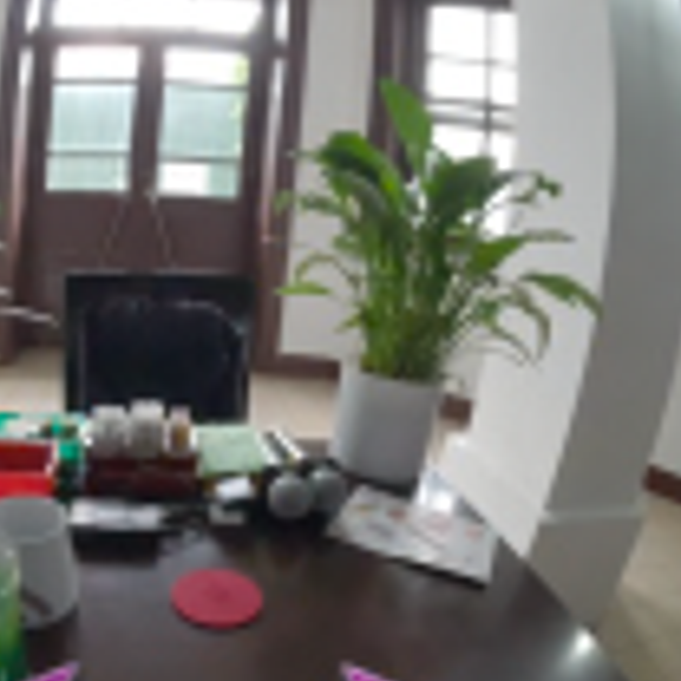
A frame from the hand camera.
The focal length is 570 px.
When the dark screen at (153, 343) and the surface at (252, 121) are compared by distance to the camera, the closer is the dark screen at (153, 343).
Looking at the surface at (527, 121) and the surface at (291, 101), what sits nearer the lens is the surface at (527, 121).
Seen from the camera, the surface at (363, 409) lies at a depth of 0.8 m.
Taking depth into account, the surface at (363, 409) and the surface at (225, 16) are 3.6 m apart.
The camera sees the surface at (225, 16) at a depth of 3.4 m.
